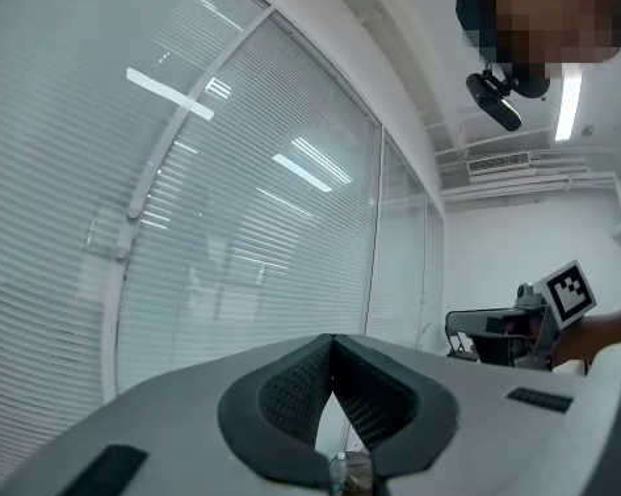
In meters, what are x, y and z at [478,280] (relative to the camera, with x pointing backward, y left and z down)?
(-2.514, -2.658, 0.551)

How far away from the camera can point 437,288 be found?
2.419 meters

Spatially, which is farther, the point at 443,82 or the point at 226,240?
the point at 443,82

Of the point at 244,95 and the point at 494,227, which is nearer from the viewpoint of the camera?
the point at 244,95

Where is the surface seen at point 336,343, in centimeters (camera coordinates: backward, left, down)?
(-10.1, -1.3, 5.2)

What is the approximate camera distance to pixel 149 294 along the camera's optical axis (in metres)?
0.442

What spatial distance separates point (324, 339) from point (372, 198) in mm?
1219

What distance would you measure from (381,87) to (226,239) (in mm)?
1935

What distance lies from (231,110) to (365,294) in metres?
1.093

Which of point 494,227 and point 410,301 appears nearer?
point 410,301

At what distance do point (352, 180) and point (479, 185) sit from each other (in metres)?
2.912

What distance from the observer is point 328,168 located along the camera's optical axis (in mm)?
925

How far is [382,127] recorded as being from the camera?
138.9 centimetres

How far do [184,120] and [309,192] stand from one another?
0.533 meters

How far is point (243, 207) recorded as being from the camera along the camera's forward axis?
0.633 meters

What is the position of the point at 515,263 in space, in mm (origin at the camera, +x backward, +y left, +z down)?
(-2229, -3250, 289)

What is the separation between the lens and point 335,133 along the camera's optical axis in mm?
969

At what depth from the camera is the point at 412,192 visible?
180.7 cm

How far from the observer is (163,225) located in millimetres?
471

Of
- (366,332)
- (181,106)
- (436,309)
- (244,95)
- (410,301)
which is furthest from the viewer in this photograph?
(436,309)

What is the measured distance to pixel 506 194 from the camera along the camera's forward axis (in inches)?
99.01

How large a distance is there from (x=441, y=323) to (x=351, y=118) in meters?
3.106

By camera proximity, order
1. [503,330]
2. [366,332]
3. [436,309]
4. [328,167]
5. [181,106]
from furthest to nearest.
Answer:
1. [436,309]
2. [366,332]
3. [328,167]
4. [181,106]
5. [503,330]
